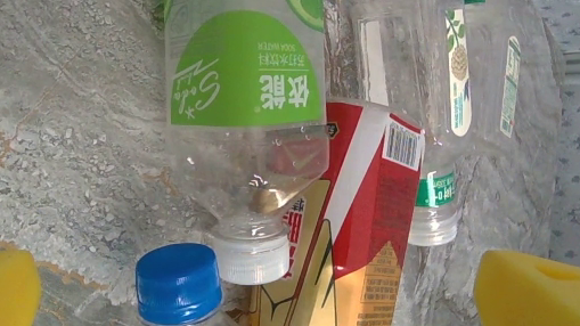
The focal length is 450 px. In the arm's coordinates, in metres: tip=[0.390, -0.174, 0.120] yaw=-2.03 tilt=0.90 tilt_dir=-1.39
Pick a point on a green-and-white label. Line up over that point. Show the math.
Green-and-white label: pixel (513, 45)
Going straight down, the gripper lands at: (62, 210)
Gap right in the image ≈ 0.314 m
Gap up in the image ≈ 0.092 m
Image right, in the arm's axes = (cos(yaw), sin(yaw)) = (cos(-2.03), sin(-2.03)) = (-0.443, -0.896)
Image up, in the arm's axes = (-sin(yaw), cos(yaw)) = (0.896, -0.443)
Move = gap right · image right + gap up · image up = 0.314 · (-0.443, -0.896) + 0.092 · (0.896, -0.443) = (-0.057, -0.322) m
Target = tip + move = (0.390, -0.174) + (-0.057, -0.322) = (0.333, -0.496) m
Length of the move = √((-0.057)² + (-0.322)²) = 0.327 m
Already lined up (within 0.02 m)? 0.327 ≥ 0.02, so no
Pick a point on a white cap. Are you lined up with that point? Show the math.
White cap: pixel (250, 261)
Going straight down, the gripper lands at: (62, 210)
Gap right in the image ≈ 0.059 m
Gap up in the image ≈ -0.023 m
Image right, in the arm's axes = (cos(yaw), sin(yaw)) = (cos(-2.03), sin(-2.03)) = (-0.443, -0.896)
Image up, in the arm's axes = (-sin(yaw), cos(yaw)) = (0.896, -0.443)
Move = gap right · image right + gap up · image up = 0.059 · (-0.443, -0.896) + (-0.023) · (0.896, -0.443) = (-0.047, -0.043) m
Target = tip + move = (0.390, -0.174) + (-0.047, -0.043) = (0.343, -0.217) m
Length of the move = √((-0.047)² + (-0.043)²) = 0.064 m
Lined up (within 0.02 m)? 0.064 ≥ 0.02, so no
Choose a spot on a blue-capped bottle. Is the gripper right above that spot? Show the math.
Blue-capped bottle: pixel (169, 290)
Going straight down, the gripper lands at: (62, 210)
Gap right in the image ≈ 0.018 m
Gap up in the image ≈ -0.023 m
Image right, in the arm's axes = (cos(yaw), sin(yaw)) = (cos(-2.03), sin(-2.03)) = (-0.443, -0.896)
Image up, in the arm's axes = (-sin(yaw), cos(yaw)) = (0.896, -0.443)
Move = gap right · image right + gap up · image up = 0.018 · (-0.443, -0.896) + (-0.023) · (0.896, -0.443) = (-0.029, -0.006) m
Target = tip + move = (0.390, -0.174) + (-0.029, -0.006) = (0.361, -0.180) m
Length of the move = √((-0.029)² + (-0.006)²) = 0.030 m
Lined up (within 0.02 m)? 0.030 ≥ 0.02, so no
